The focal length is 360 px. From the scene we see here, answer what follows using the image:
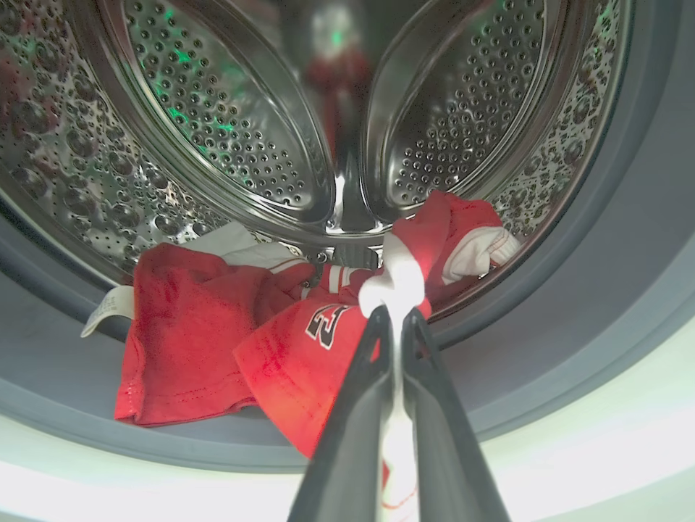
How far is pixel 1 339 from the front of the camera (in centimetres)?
15.6

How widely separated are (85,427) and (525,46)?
18.03 inches

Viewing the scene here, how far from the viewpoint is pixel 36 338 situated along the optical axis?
16.9 cm

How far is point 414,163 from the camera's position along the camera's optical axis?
0.441m

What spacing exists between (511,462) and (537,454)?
0.011 m

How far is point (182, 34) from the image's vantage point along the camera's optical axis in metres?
0.378

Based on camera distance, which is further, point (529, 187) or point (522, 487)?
point (529, 187)

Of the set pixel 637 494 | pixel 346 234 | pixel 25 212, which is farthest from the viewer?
pixel 346 234

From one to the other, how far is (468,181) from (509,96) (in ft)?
0.346

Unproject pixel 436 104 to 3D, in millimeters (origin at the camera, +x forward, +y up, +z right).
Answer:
(397, 176, 100)

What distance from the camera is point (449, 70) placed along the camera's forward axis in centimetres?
37.1

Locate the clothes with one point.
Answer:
[203, 349]

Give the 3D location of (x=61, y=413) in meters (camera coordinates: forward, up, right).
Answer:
(0.159, -0.065, -0.122)

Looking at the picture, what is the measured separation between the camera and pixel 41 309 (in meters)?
0.178

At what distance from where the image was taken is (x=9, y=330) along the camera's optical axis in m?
0.161

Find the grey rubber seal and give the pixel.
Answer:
(580, 289)

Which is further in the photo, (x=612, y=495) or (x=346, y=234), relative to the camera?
(x=346, y=234)

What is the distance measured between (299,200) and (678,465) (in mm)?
441

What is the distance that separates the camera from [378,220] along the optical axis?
482mm
